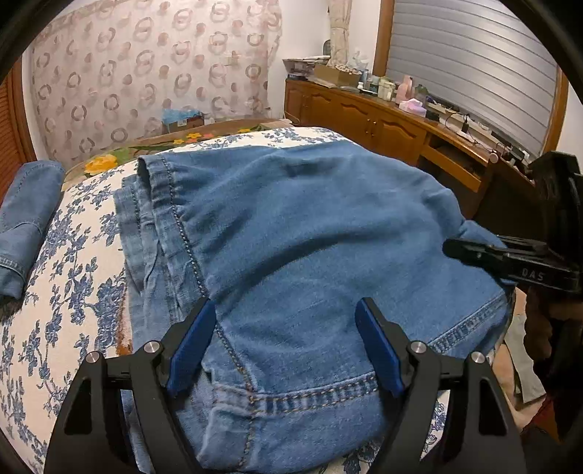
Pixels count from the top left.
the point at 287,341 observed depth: 11 cm
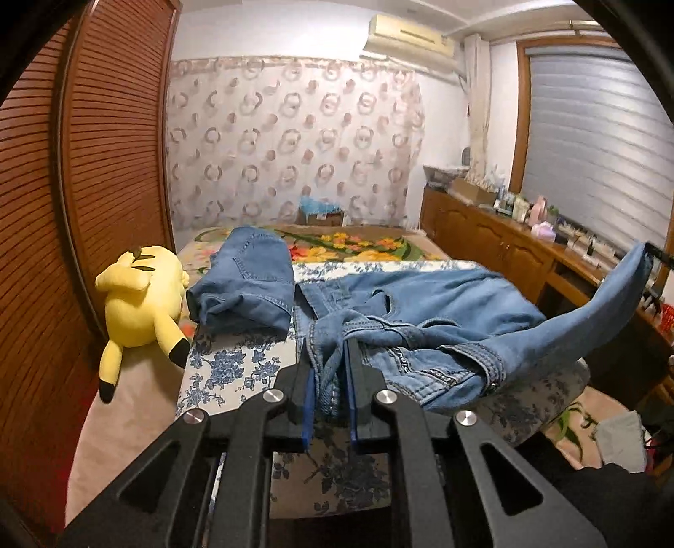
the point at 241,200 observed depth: 211 cm
